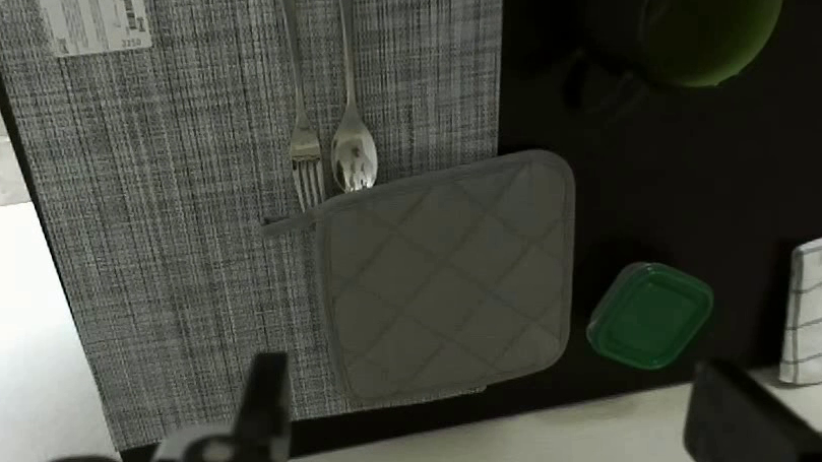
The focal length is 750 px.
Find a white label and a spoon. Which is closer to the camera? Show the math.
White label: at (93, 8), depth ≈ 46.1 cm
Spoon: at (352, 143), depth ≈ 52.7 cm
Depths: 46.1 < 52.7
Closer: white label
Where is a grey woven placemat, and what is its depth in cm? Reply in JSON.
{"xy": [152, 125], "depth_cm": 50.3}
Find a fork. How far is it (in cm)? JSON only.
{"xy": [306, 148], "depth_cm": 52.5}
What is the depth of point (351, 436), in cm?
67.5
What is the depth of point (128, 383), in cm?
60.3
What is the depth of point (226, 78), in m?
0.496
